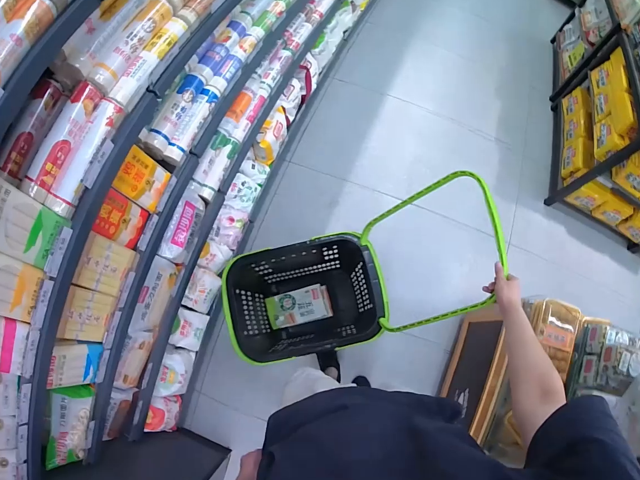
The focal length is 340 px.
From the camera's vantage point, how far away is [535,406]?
0.35 metres

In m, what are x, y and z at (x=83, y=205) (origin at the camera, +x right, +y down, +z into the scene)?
(-0.484, -0.074, 0.568)

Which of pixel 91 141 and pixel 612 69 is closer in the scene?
pixel 91 141

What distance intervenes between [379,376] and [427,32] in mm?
2209

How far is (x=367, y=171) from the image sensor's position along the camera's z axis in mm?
1700

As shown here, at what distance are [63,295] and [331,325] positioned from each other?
1.09m

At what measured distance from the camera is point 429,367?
1478 millimetres

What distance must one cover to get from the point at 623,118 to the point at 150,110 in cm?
176.6

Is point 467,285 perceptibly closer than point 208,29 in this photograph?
No

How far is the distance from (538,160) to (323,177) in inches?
53.24

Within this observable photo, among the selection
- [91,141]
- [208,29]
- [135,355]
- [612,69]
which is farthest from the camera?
[612,69]

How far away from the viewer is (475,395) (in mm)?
1043

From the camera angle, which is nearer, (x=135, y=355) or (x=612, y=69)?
(x=135, y=355)

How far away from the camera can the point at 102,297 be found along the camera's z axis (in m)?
0.74

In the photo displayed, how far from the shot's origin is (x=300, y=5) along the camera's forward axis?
1156mm

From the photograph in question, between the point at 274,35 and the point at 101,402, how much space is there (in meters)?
1.32

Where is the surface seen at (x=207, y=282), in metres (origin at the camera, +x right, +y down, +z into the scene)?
(-0.474, 0.171, 1.375)

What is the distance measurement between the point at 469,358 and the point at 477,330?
0.12 meters

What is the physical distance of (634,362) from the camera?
45.4 cm

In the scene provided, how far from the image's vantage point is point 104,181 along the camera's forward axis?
23.52 inches

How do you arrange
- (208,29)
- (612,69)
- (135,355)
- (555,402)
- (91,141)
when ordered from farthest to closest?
1. (612,69)
2. (135,355)
3. (208,29)
4. (91,141)
5. (555,402)

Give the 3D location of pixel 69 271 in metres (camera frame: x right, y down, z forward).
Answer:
(-0.506, 0.055, 0.547)

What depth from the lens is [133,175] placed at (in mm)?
771
